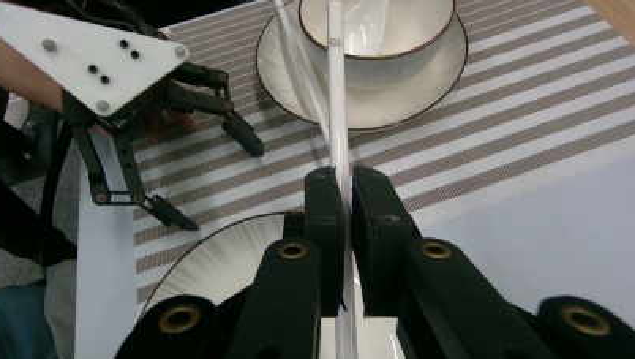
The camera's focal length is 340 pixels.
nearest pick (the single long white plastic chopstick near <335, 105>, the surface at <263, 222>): The single long white plastic chopstick near <335, 105>
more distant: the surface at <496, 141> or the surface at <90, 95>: The surface at <496, 141>
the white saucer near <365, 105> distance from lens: 12 inches
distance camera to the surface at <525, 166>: 10 inches
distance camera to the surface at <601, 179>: 10 inches
